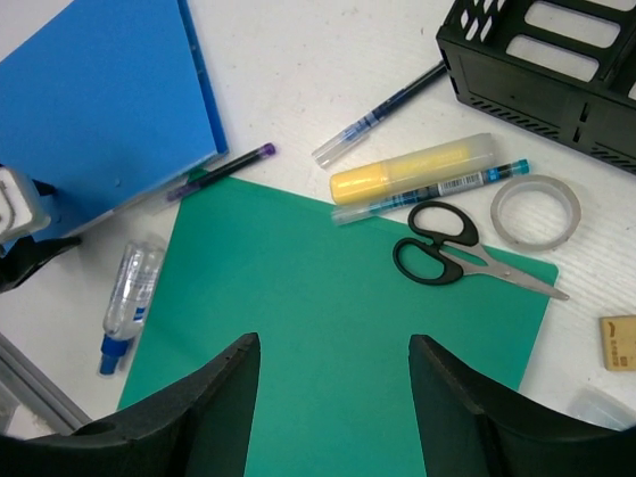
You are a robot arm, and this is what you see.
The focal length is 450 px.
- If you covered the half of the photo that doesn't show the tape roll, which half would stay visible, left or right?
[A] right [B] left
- A
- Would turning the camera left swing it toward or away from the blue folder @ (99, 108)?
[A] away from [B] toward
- B
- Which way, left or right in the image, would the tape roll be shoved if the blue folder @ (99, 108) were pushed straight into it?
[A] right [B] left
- A
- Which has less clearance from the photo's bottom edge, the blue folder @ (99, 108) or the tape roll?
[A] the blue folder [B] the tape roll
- B
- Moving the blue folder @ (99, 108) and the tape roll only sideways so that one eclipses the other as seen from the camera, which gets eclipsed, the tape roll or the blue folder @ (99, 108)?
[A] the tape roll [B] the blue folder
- B
